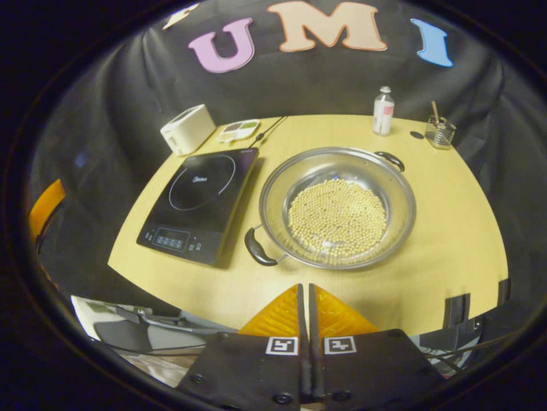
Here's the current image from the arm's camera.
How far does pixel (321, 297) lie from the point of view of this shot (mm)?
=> 111 millimetres
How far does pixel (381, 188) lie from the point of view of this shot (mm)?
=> 333 millimetres
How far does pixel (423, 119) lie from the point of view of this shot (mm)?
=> 491 millimetres
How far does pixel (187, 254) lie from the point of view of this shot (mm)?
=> 321 millimetres
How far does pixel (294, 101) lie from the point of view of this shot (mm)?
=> 626 millimetres
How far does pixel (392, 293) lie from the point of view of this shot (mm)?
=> 224 millimetres
